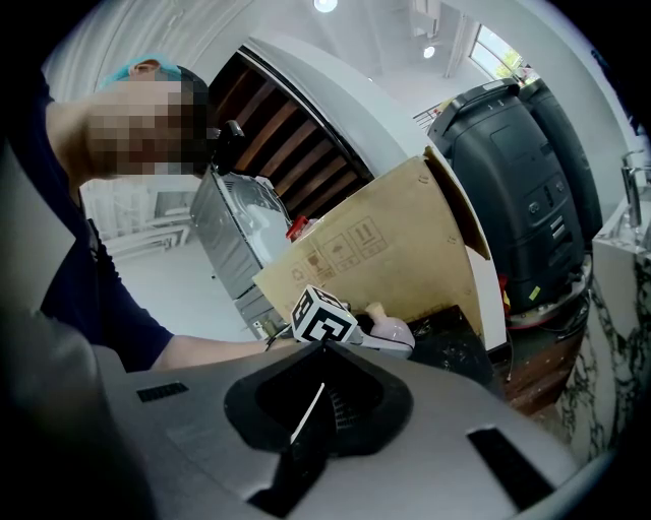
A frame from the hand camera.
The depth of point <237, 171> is 95 cm.
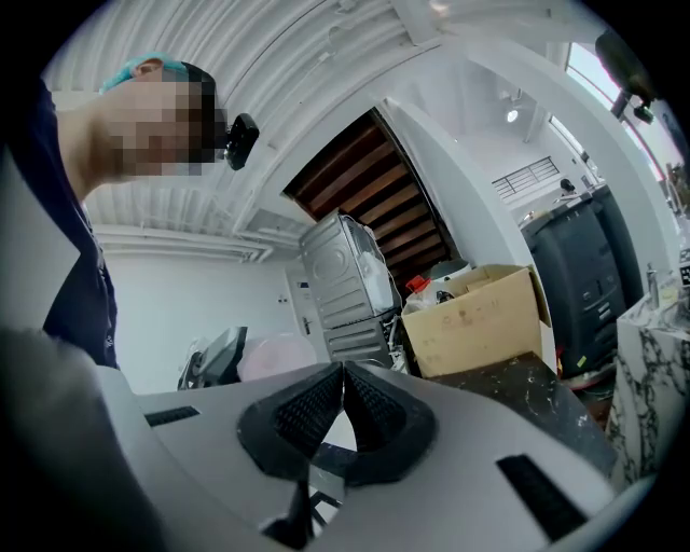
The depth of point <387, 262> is 254 cm.
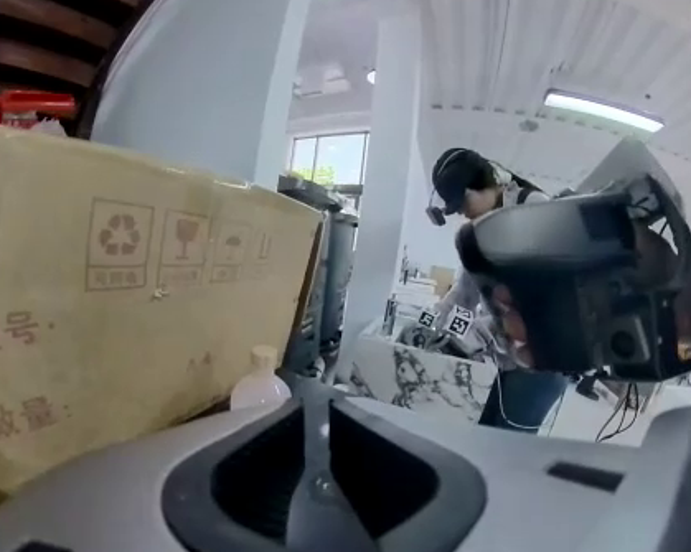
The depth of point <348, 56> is 243 cm.
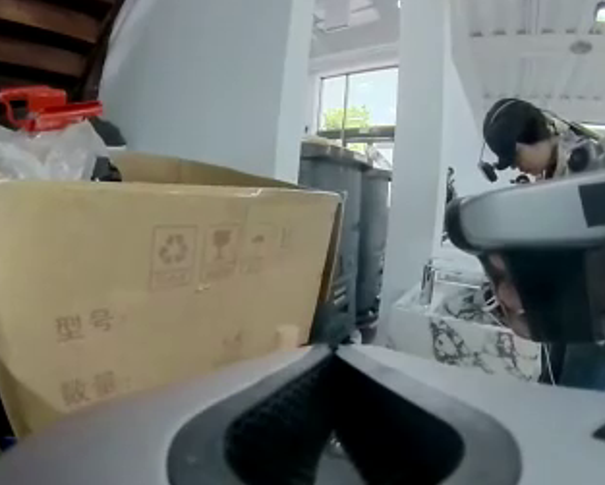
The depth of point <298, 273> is 51 cm.
